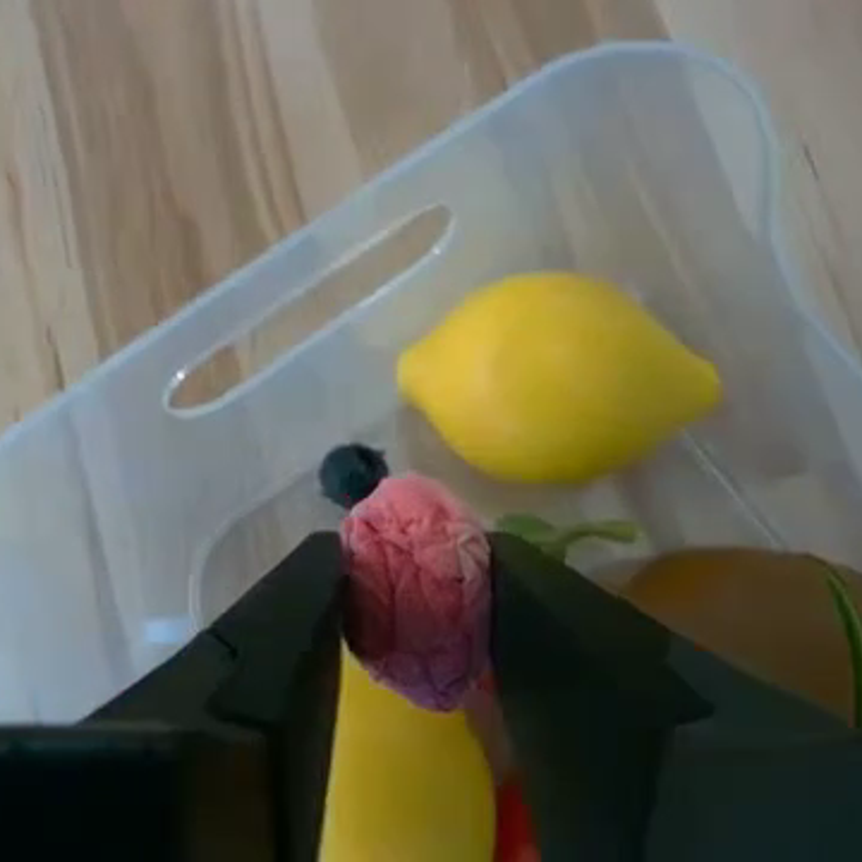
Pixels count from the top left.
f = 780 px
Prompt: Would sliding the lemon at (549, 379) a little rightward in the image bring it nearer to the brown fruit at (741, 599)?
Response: Yes

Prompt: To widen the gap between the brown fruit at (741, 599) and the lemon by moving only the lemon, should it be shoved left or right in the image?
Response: Left

